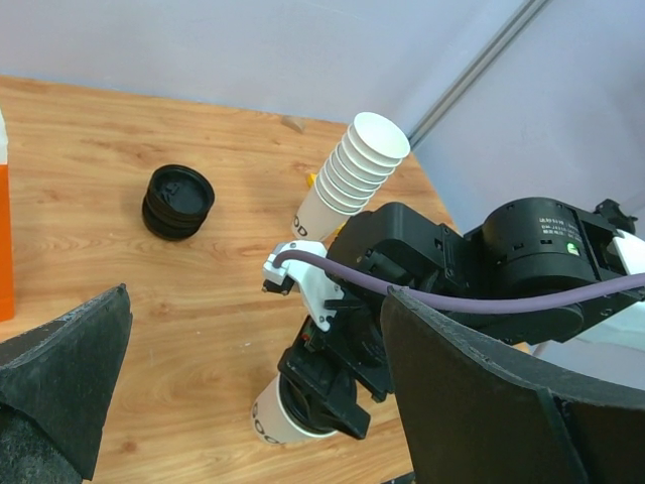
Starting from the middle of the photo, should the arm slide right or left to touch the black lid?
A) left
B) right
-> A
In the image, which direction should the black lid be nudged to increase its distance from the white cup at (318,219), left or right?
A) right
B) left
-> B
